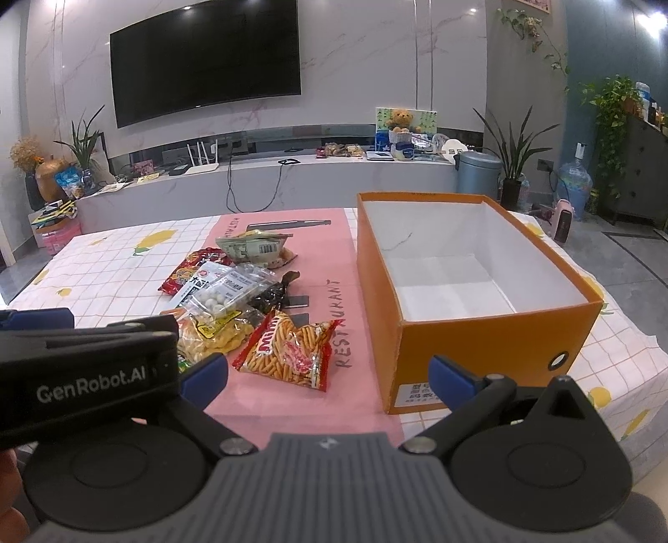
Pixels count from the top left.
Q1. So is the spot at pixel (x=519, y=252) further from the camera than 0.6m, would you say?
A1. No.

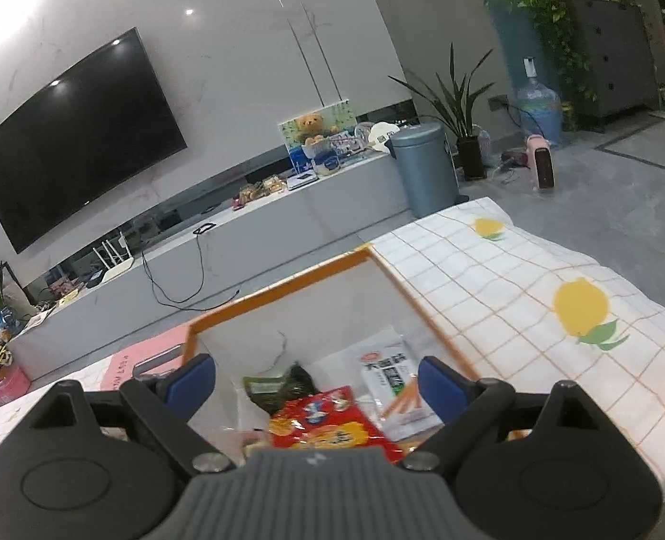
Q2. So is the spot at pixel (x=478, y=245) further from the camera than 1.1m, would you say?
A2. No.

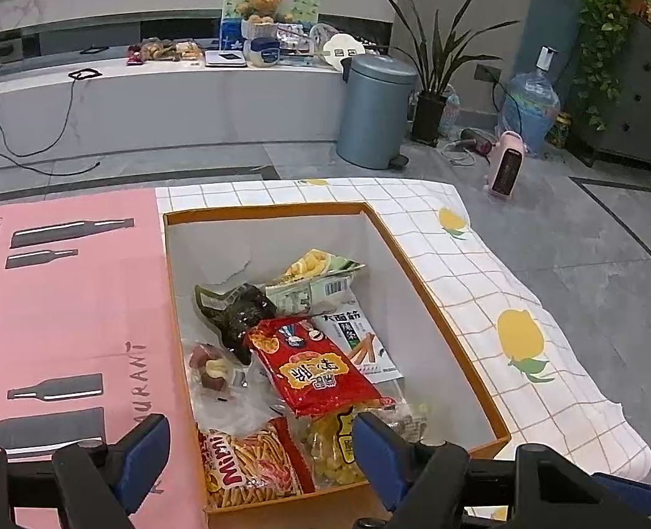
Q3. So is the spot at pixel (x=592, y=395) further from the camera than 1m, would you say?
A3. No.

